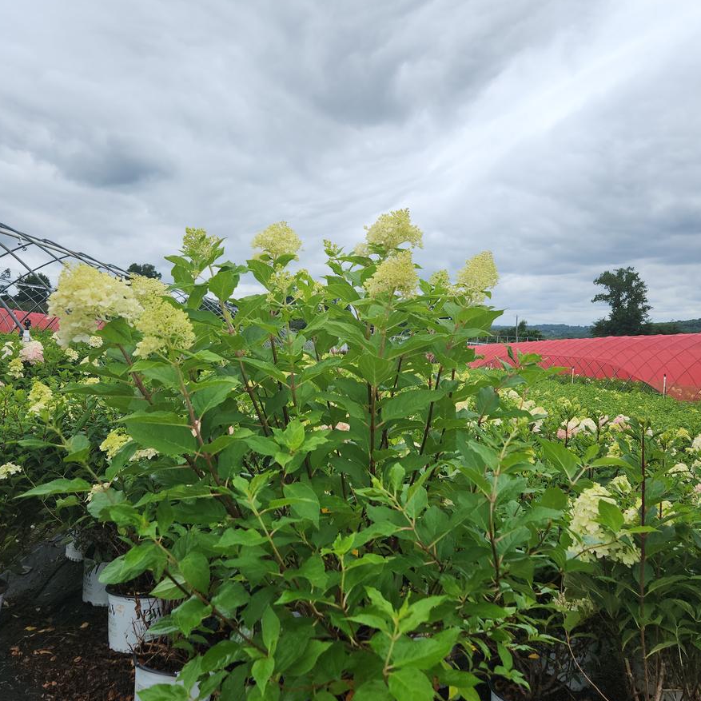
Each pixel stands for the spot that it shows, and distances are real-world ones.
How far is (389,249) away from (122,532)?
1.27 meters

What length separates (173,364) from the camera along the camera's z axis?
4.14ft

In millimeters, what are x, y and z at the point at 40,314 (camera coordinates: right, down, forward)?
(-13118, -1525, 21810)

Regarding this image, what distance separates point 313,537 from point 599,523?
2.92ft

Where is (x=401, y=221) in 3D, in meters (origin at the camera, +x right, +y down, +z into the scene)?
(0.18, -0.46, 1.83)

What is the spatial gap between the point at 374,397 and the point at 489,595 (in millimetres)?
711

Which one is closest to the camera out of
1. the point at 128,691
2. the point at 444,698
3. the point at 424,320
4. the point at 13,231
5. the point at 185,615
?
the point at 185,615

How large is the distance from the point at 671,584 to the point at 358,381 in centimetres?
113

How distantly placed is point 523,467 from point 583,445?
181 centimetres

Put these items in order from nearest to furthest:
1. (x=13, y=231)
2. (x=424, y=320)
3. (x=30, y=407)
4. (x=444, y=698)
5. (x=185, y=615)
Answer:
(x=185, y=615), (x=424, y=320), (x=444, y=698), (x=30, y=407), (x=13, y=231)

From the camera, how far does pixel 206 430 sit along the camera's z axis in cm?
150

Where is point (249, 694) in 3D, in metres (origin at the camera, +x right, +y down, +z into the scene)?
(-0.22, 0.76, 1.14)

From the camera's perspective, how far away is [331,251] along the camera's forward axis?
2.15 meters

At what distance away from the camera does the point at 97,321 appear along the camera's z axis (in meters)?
1.46

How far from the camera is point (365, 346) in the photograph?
4.69 feet

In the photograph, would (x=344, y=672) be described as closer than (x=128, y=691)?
Yes

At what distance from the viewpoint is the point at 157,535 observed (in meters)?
1.48

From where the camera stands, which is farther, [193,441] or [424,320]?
[424,320]

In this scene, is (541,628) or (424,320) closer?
(424,320)

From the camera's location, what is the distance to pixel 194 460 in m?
1.48

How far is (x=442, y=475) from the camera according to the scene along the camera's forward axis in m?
2.30

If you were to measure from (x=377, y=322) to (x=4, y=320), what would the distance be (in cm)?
1770

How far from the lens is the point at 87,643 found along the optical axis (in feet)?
10.2
